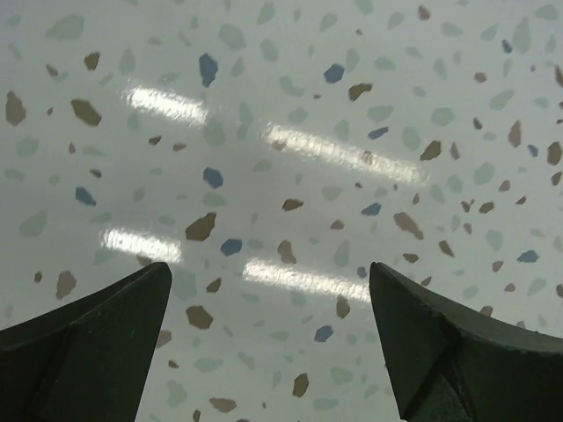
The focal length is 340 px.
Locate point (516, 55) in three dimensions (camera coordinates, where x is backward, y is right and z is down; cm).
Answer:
(-26.5, 18.0, -12.4)

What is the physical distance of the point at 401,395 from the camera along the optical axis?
0.110m

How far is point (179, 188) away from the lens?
23.9 centimetres

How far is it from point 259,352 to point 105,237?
0.459 feet

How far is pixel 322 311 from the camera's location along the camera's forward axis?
265mm

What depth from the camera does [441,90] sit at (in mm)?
259

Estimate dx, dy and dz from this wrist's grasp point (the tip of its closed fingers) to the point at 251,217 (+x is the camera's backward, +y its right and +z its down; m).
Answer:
(-0.100, -0.018, -0.022)

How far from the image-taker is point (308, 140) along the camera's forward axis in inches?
9.78

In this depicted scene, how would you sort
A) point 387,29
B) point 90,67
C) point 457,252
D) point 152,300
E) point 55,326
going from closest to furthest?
1. point 55,326
2. point 152,300
3. point 90,67
4. point 387,29
5. point 457,252

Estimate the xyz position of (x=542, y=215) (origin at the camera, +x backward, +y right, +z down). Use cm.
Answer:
(-28.5, 21.5, 0.2)

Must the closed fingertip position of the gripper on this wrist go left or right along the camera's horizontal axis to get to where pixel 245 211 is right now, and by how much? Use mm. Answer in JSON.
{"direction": "left", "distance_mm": 22}

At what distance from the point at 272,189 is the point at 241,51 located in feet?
0.319

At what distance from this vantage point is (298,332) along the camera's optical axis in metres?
0.264

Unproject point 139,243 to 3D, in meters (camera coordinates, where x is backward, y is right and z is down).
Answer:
(-0.239, -0.103, 0.020)

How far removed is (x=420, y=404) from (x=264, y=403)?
0.204 metres

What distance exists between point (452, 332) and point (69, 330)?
0.290 feet

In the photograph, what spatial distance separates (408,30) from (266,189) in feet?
0.517

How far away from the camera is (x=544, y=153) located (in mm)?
279

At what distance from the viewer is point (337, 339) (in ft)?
0.885

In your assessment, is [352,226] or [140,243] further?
[352,226]

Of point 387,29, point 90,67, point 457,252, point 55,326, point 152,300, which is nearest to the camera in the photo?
point 55,326

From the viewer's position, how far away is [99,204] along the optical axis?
0.232m

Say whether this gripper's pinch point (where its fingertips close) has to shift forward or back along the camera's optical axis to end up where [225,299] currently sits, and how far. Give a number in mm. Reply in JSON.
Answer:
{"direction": "forward", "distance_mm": 104}

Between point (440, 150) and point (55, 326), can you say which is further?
point (440, 150)

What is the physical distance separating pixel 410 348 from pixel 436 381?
1.7 cm

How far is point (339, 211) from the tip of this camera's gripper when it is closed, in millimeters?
122

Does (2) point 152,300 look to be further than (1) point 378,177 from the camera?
No
